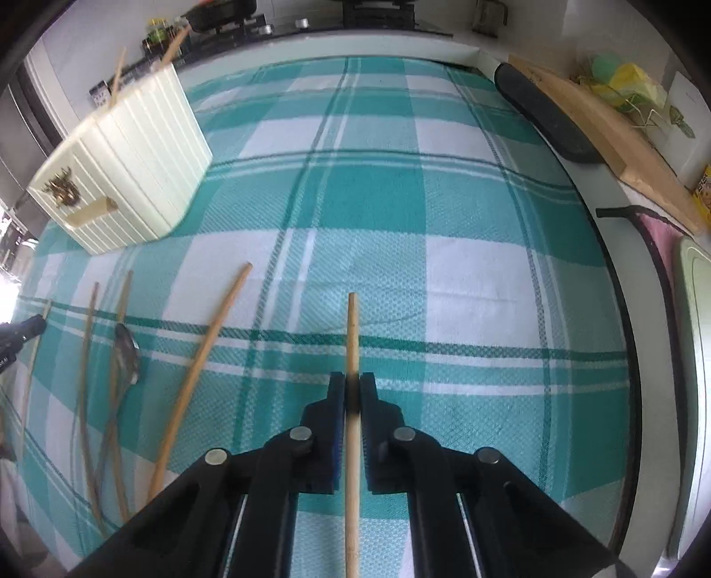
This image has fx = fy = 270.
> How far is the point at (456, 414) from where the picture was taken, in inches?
Approx. 5.0 inches
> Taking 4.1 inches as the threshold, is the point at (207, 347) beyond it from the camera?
Yes
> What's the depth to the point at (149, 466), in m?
Approx. 0.120 meters
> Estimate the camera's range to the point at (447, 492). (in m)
Approx. 0.053 meters
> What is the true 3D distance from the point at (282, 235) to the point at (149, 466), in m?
Approx. 0.188 meters
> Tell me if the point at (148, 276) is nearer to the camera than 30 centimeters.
Yes
